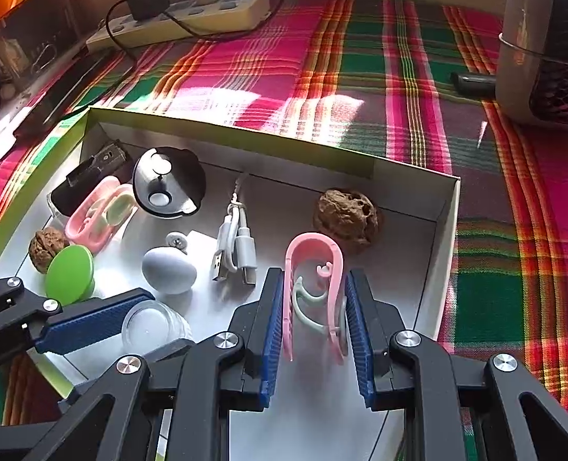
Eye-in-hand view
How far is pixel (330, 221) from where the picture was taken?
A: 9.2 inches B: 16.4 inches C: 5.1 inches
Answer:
C
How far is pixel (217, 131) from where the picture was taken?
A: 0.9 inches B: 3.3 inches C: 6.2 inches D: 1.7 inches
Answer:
C
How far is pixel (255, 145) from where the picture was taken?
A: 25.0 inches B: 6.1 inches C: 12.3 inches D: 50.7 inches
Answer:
B
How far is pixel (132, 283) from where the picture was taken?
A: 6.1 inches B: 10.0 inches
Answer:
A
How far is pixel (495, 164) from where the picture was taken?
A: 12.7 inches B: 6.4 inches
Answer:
B
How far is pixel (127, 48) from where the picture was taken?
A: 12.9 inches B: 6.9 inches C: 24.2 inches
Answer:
A
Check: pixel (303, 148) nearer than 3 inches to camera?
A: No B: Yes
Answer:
A
